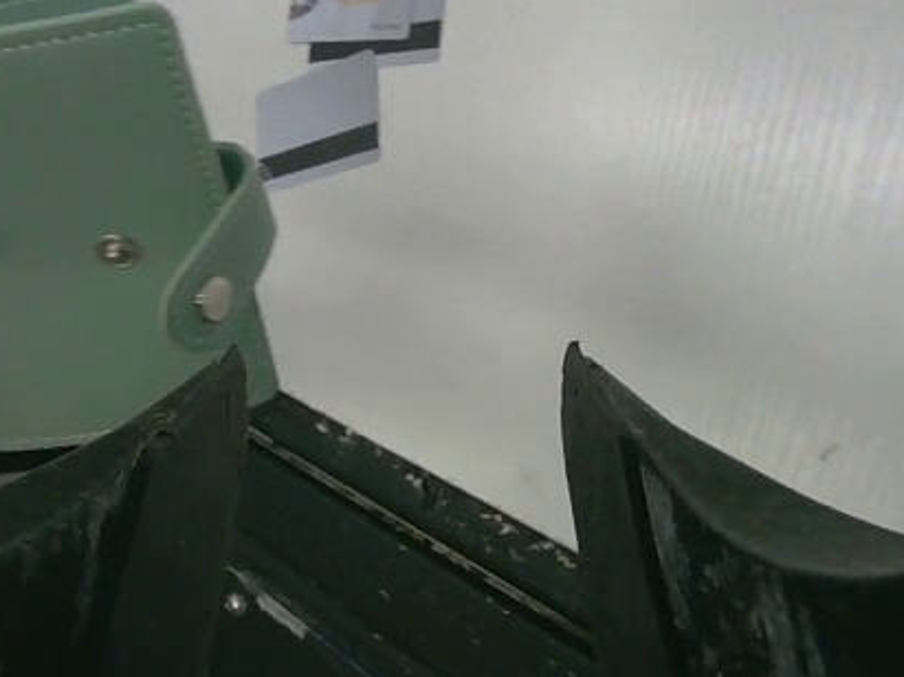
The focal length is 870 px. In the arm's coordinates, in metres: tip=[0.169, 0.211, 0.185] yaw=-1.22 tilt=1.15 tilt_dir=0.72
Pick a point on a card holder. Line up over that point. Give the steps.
Card holder: pixel (31, 106)
Going straight down, the gripper lands at: (755, 377)
Gap right in the image ≈ -0.056 m
Gap up in the image ≈ 0.051 m
Image right, in the arm's axes = (cos(yaw), sin(yaw)) = (cos(-1.22), sin(-1.22)) = (0.344, -0.939)
Image up, in the arm's axes = (-sin(yaw), cos(yaw)) = (0.939, 0.344)
Move = gap right · image right + gap up · image up = -0.056 · (0.344, -0.939) + 0.051 · (0.939, 0.344) = (0.029, 0.070) m
Target = tip + move = (0.169, 0.211) + (0.029, 0.070) = (0.198, 0.281) m
Distance to move = √(0.029² + 0.070²) = 0.076 m
Lined up already (within 0.02 m)? 0.076 ≥ 0.02, so no
